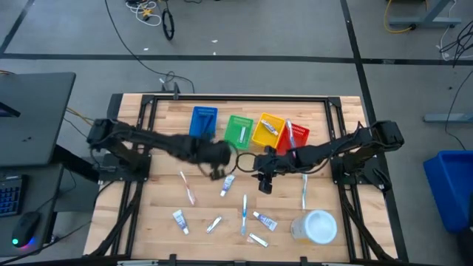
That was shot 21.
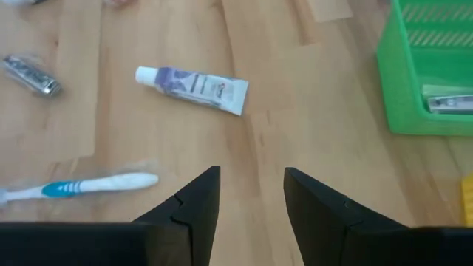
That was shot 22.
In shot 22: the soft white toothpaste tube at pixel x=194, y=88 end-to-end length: 101 millimetres
